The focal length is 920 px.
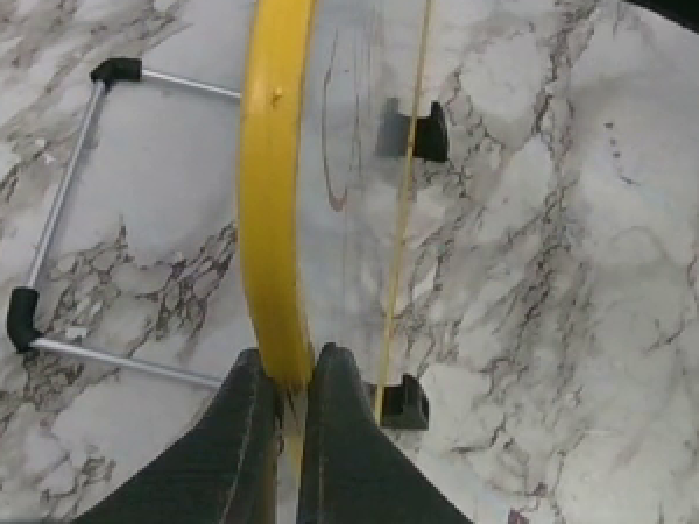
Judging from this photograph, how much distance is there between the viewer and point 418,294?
41.5 cm

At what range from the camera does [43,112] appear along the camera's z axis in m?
0.417

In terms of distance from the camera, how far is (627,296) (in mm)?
440

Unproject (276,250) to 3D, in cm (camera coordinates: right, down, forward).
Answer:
(-0.8, -0.1, 10.4)

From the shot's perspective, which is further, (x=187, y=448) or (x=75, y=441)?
(x=75, y=441)

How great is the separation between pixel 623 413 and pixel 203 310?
7.52 inches

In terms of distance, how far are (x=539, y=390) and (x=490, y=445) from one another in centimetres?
3.7

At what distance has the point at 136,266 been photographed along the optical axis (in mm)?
390

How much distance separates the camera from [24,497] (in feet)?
1.106

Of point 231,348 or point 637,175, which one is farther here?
point 637,175

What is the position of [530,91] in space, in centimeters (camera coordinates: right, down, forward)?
(9.7, -9.1, 49.0)

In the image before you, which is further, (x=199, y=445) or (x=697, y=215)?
(x=697, y=215)

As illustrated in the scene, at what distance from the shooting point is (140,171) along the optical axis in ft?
1.355

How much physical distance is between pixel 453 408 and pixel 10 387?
0.181 meters

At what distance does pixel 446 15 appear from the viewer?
1.653ft

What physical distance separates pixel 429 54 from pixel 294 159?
0.404m

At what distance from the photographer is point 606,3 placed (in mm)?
538

